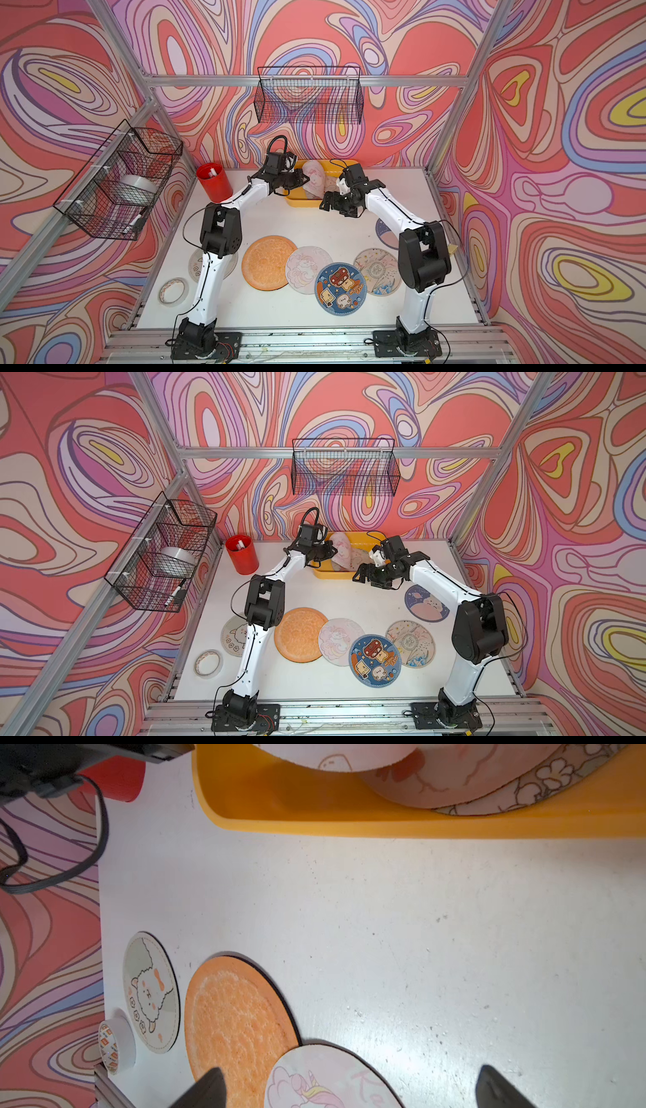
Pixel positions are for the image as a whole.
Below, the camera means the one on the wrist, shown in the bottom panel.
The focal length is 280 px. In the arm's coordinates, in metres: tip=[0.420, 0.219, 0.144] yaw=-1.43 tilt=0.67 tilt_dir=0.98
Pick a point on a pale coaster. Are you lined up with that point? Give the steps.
Pale coaster: pixel (487, 755)
Spot straight below the gripper: (450, 990)
Error right in the image ~ 0.025 m
Error up in the image ~ 0.146 m
Image right, in the arm's axes = (cos(yaw), sin(yaw)) = (cos(-1.43), sin(-1.43)) = (0.140, -0.990)
Image up, in the arm's axes = (-sin(yaw), cos(yaw)) = (0.990, 0.140)
Move = error right * image right + error up * image up = 0.025 * (0.140, -0.990) + 0.146 * (0.990, 0.140) = (0.148, -0.004) m
New position = tip + move = (0.420, 0.219) + (0.148, -0.004) = (0.568, 0.215) m
Length of the move = sqrt(0.148**2 + (-0.004)**2) = 0.148 m
Lined up (within 0.02 m)? 0.148 >= 0.02, so no
